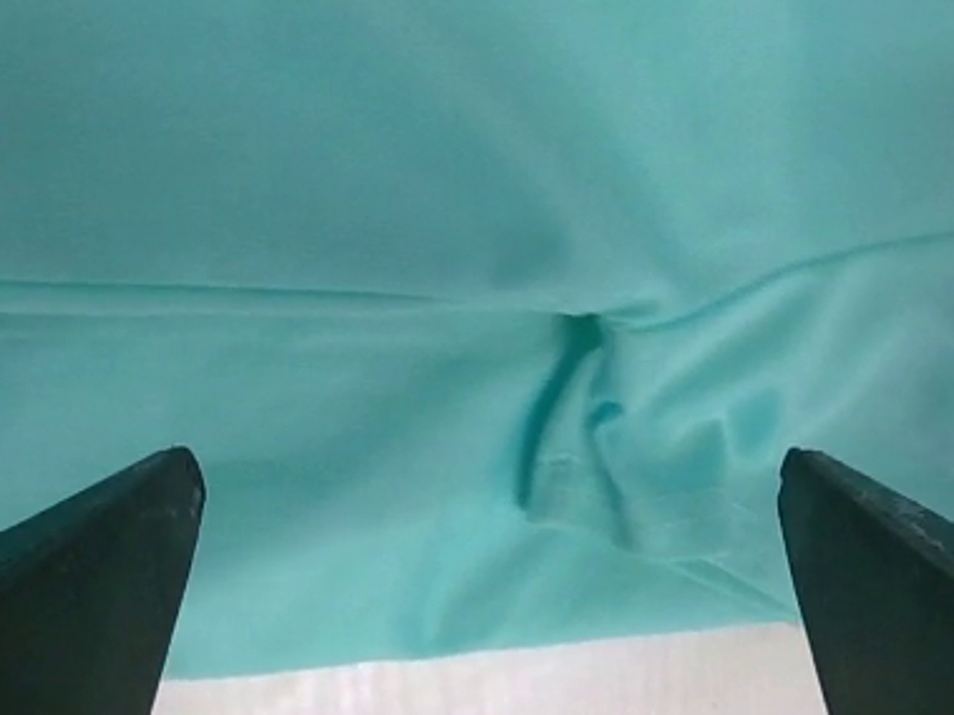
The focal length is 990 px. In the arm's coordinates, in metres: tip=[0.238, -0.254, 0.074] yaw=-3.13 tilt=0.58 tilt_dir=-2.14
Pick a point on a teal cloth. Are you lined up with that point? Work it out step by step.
Teal cloth: pixel (487, 139)
Where the gripper would land: (394, 335)
Offset right in the picture ~ 0.018 m
Offset up in the picture ~ 0.039 m
Picture right, in the arm's axes = (cos(yaw), sin(yaw)) = (cos(-3.13), sin(-3.13)) = (-1.000, -0.012)
Picture up, in the arm's axes = (-sin(yaw), cos(yaw)) = (0.012, -1.000)
Move = offset right * picture right + offset up * picture up = 0.018 * (-1.000, -0.012) + 0.039 * (0.012, -1.000) = (-0.018, -0.039) m
Goal = tip + move = (0.238, -0.254) + (-0.018, -0.039) = (0.220, -0.293) m
Distance to move = sqrt((-0.018)**2 + (-0.039)**2) = 0.043 m
Lined up (within 0.02 m)? 0.043 >= 0.02, so no
